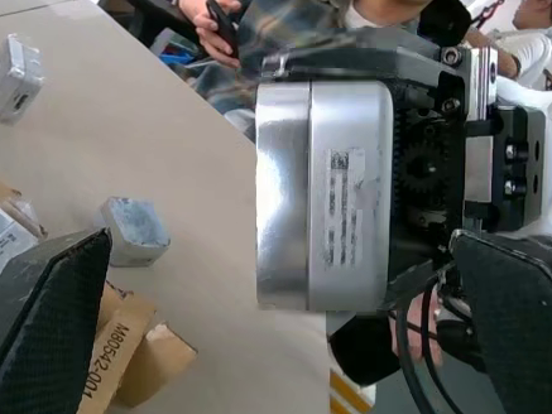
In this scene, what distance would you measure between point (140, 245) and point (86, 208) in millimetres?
51

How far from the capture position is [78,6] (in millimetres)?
535

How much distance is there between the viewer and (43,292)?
0.067 metres

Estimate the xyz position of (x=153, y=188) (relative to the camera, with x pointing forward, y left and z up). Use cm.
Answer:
(39.4, 9.8, 1.4)

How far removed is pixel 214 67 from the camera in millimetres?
952

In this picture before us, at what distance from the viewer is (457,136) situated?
15.0 centimetres

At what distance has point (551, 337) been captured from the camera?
0.073 meters

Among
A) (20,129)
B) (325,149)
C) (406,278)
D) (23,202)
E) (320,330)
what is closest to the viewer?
(325,149)

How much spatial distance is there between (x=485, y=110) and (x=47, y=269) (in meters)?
0.130

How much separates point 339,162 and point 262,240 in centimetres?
2.1

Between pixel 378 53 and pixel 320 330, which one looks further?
pixel 320 330

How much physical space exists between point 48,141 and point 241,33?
73.0cm

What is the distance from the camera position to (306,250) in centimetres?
9.7

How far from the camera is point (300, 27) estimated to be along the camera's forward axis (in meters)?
0.966

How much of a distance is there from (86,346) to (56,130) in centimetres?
30.7

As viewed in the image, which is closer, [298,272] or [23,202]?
[298,272]

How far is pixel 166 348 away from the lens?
9.08 inches

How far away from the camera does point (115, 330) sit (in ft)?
0.728

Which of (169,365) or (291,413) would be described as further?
(291,413)

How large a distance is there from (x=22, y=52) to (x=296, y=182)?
11.44 inches

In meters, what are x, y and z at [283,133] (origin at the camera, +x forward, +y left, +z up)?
(0.097, -0.001, 0.014)

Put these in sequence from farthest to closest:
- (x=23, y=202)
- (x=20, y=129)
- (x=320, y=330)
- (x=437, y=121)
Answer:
(x=320, y=330), (x=20, y=129), (x=23, y=202), (x=437, y=121)

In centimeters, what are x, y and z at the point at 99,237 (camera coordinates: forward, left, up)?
(9.0, 3.3, -0.6)
